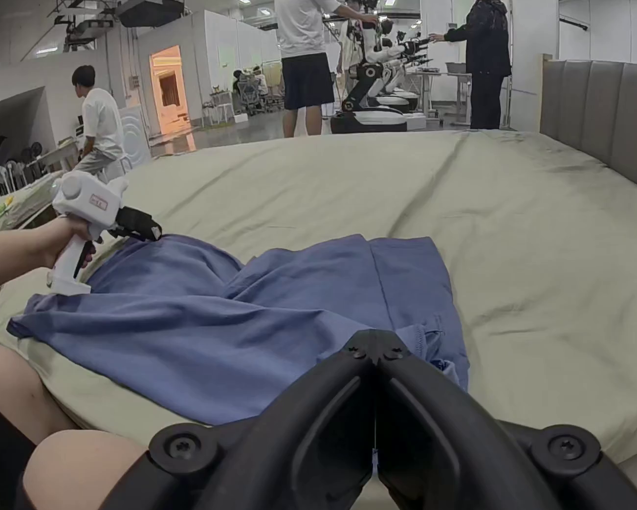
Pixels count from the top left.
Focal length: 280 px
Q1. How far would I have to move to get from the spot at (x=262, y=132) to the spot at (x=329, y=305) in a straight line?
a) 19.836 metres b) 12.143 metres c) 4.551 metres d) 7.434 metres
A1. c) 4.551 metres

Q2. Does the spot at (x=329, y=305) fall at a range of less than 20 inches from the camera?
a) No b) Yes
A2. b) Yes

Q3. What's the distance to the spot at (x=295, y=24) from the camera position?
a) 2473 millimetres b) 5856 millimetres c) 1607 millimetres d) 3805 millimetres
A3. c) 1607 millimetres

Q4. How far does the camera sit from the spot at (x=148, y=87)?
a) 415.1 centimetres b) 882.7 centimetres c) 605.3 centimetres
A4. c) 605.3 centimetres

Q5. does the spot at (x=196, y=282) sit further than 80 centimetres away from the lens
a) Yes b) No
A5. b) No

